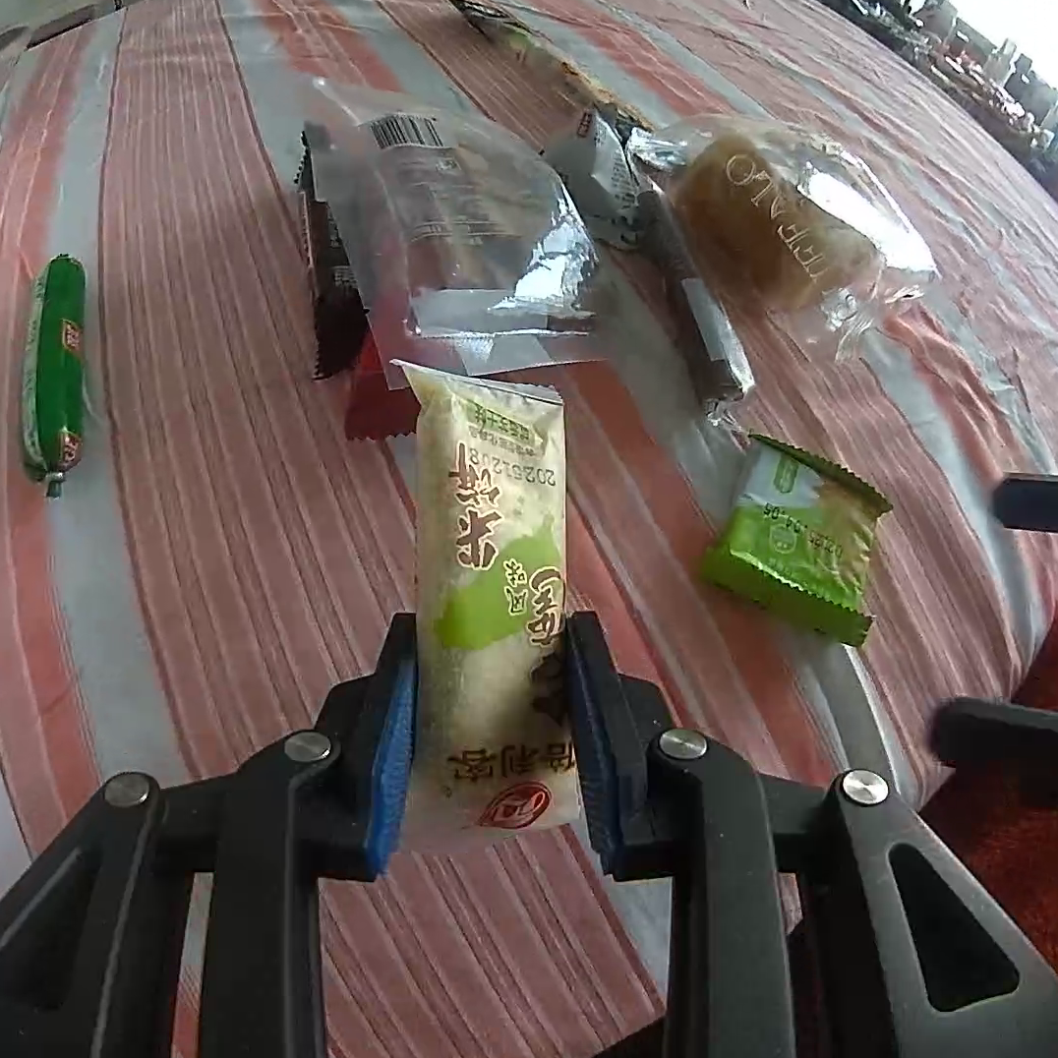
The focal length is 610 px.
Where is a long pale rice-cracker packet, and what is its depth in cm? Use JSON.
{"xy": [492, 549], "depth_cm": 11.0}
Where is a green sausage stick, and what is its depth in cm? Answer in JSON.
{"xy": [54, 367], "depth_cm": 15.6}
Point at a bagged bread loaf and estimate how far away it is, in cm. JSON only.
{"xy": [780, 214], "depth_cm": 18.5}
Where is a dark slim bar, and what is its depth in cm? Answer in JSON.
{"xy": [701, 313], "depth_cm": 18.9}
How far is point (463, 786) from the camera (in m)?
0.10
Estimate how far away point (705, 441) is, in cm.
18.9
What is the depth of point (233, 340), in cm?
19.0
